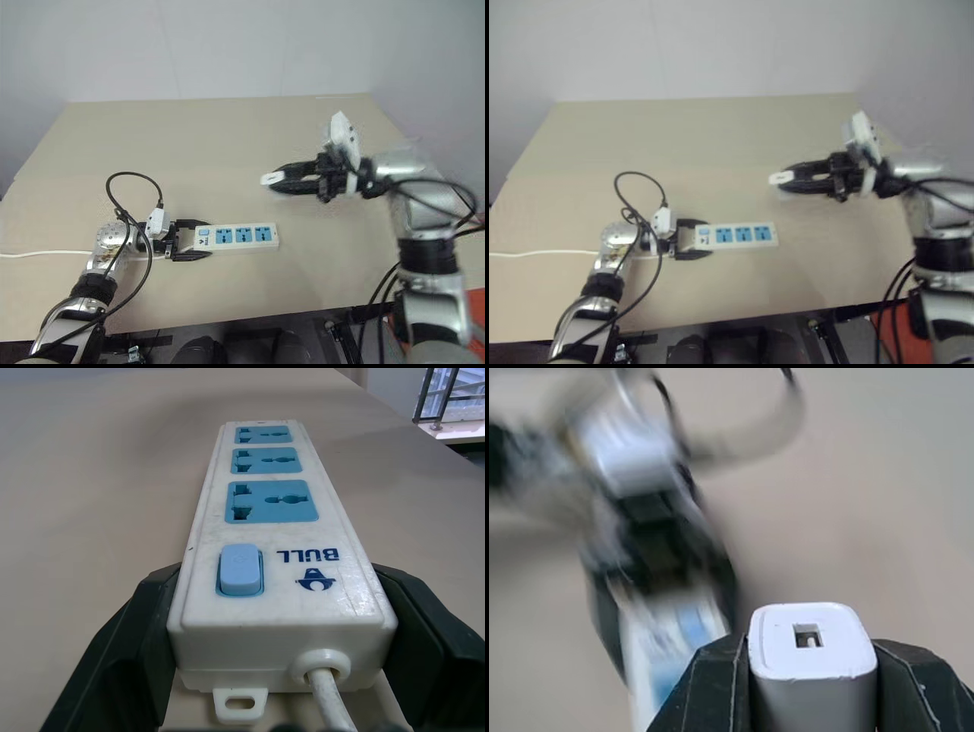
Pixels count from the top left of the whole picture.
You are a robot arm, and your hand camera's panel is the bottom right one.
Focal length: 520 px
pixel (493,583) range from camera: 387mm
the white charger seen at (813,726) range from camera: 82mm
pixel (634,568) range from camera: 321mm
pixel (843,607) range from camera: 101mm
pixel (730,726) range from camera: 65mm
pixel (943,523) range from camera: 443mm
